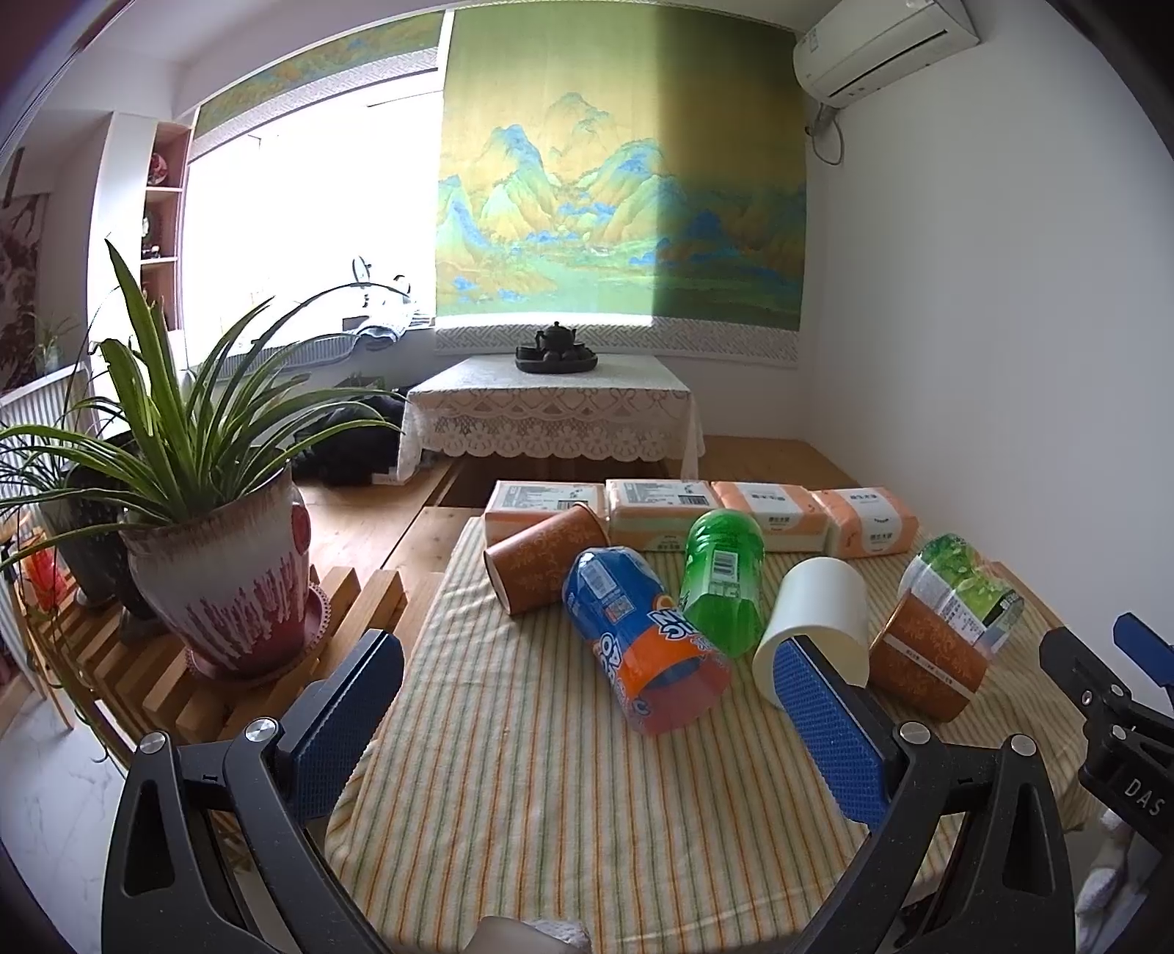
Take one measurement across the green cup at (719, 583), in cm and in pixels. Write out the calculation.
Real span ≈ 5.5 cm
Edges: (682, 583), (759, 583)
Apparent span = 759 - 682 = 77 px
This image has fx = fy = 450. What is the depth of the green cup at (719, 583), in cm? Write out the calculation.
Depth = focal length × real span / apparent span = 450 × 5.5 / 77 = 32.1 cm
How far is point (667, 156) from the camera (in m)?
1.337
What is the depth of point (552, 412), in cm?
107.9
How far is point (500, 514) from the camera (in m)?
0.400
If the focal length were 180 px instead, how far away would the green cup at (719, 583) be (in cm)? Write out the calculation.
Depth = focal length × real span / apparent span = 180 × 5.5 / 77 = 12.9 cm
